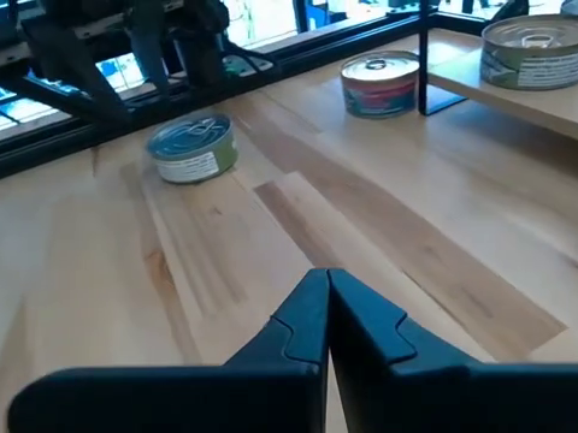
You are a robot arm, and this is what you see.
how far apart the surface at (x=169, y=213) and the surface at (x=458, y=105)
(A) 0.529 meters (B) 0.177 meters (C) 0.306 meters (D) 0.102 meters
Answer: (C) 0.306 meters
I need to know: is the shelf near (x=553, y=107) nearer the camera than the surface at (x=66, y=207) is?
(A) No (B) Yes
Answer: (B) Yes
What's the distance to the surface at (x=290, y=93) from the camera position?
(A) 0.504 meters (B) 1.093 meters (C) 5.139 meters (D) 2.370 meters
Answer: (A) 0.504 meters
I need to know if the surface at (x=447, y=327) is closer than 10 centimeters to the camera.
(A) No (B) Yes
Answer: (A) No
